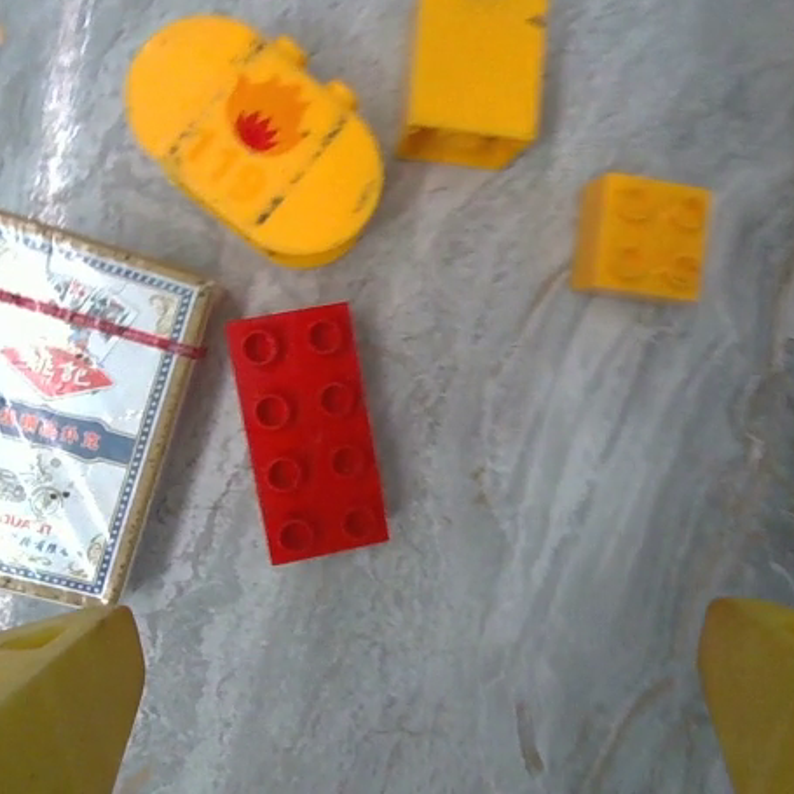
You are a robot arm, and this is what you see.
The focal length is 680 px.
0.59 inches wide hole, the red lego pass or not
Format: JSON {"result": false}
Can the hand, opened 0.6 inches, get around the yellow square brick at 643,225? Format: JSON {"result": false}
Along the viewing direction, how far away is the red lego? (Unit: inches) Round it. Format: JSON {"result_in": 7}
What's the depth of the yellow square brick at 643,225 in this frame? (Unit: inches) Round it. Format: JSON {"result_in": 7}
